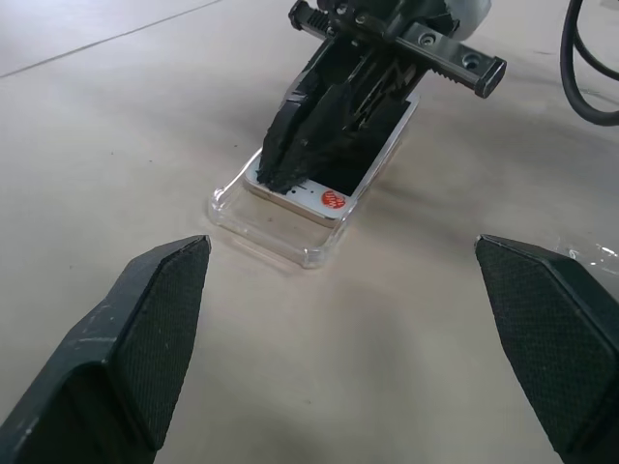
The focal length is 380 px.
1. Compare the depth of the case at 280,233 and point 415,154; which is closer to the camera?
The case at 280,233
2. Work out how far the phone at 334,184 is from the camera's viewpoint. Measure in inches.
~7.1 in
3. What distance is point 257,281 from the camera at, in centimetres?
~14.8 cm
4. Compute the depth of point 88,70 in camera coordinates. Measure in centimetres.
~22.9 cm
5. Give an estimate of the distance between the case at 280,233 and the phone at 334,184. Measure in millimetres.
~37 mm
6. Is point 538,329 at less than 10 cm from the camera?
Yes
